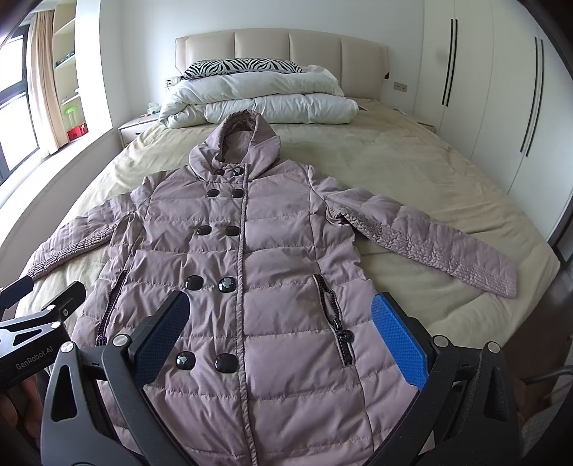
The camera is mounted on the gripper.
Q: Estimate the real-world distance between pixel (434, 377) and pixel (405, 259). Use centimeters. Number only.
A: 35.3
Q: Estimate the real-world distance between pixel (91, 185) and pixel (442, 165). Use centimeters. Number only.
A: 134.7
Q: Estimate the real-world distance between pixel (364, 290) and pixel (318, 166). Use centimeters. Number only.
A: 43.0
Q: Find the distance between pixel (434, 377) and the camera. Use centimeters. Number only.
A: 4.9
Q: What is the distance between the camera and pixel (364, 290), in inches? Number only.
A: 11.8
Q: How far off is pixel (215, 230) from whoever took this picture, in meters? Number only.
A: 0.385
